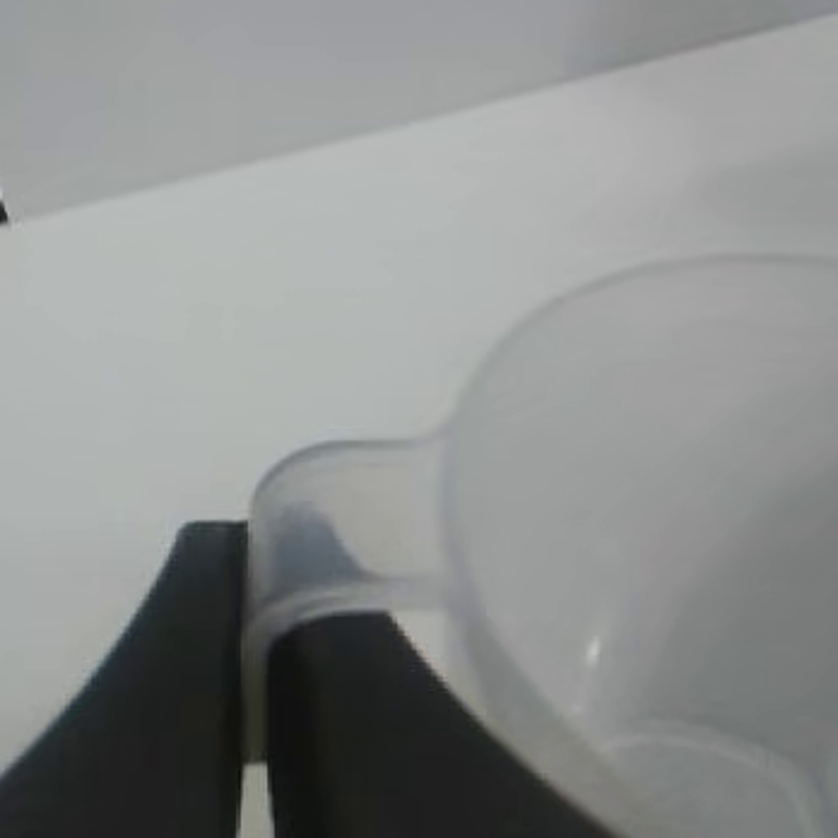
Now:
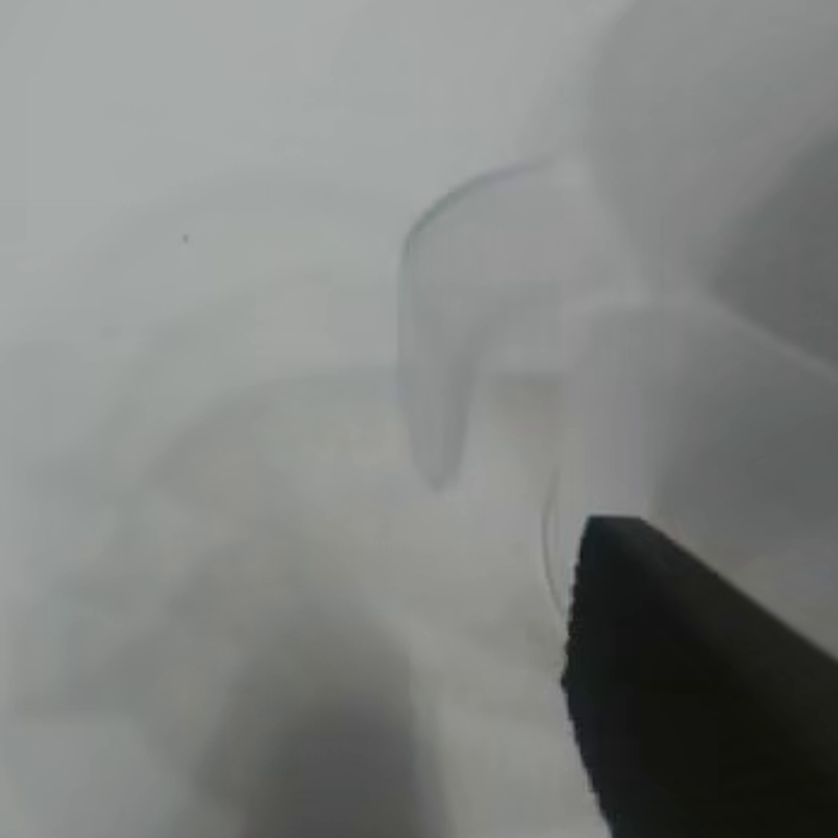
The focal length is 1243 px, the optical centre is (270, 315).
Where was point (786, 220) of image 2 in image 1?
[739, 584]
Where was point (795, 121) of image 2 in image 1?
[744, 488]
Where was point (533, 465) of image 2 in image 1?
hidden
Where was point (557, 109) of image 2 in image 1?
[546, 480]
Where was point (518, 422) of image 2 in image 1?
hidden
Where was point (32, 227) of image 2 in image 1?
[114, 604]
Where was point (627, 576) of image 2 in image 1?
on the gripper
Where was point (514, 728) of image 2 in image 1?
out of view
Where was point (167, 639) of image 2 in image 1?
out of view
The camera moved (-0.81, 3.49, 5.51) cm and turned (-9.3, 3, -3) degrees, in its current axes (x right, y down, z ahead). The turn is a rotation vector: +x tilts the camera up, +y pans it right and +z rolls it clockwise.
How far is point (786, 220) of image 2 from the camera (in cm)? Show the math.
Same point in image 1: (739, 584)
Lens distortion: small
Without the rotation = (739, 584) rotated by (9.3, -3, 3) degrees = (647, 397)
Parallax in y = 397 - 220 = 177 px
Pixels from centre = 397 - 315 = 82 px
Depth = (focal length * move down - pixels from centre * move ahead) / parallax = (1243 * 3.49 - 82 * 5.51) / 177 = (4338.07 - 451.82) / 177 = 3886.25 / 177 = 22.0 cm
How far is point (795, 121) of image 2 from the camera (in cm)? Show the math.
Same point in image 1: (744, 488)
Lens distortion: small
Without the rotation = (744, 488) rotated by (9.3, -3, 3) degrees = (662, 306)
Parallax in y = 306 - 121 = 185 px
Pixels from centre = 306 - 315 = -9 px
Depth = (focal length * move down - pixels from centre * move ahead) / parallax = (1243 * 3.49 - (-9) * 5.51) / 185 = (4338.07 - (-49.59)) / 185 = 4387.66 / 185 = 23.7 cm
